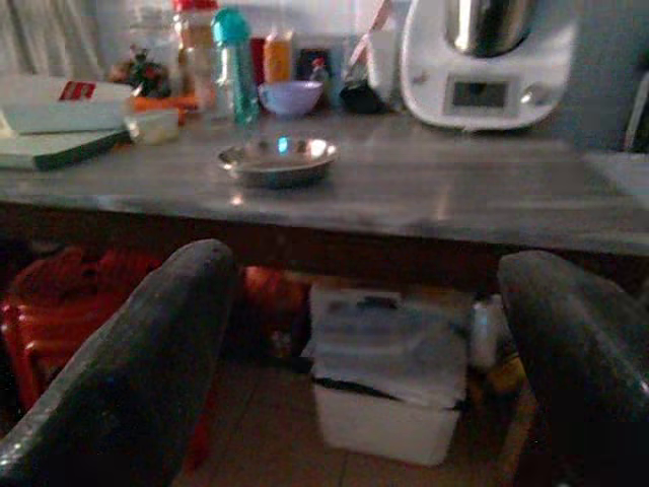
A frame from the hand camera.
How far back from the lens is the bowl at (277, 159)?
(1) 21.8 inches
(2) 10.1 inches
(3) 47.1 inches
(1) 21.8 inches
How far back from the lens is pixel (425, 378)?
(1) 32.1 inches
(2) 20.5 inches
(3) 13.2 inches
(1) 32.1 inches
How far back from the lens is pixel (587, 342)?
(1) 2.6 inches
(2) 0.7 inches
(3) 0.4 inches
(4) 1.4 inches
(1) 2.6 inches
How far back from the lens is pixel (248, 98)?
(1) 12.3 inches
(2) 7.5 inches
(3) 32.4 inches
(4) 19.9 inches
(3) 32.4 inches
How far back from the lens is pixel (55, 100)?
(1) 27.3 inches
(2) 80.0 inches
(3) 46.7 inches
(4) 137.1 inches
(1) 27.3 inches
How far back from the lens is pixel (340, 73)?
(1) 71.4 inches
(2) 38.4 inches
(2) 38.4 inches
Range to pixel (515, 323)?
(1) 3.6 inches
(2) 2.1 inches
(1) 3.6 inches
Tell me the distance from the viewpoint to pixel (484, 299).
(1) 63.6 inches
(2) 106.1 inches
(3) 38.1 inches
(3) 38.1 inches
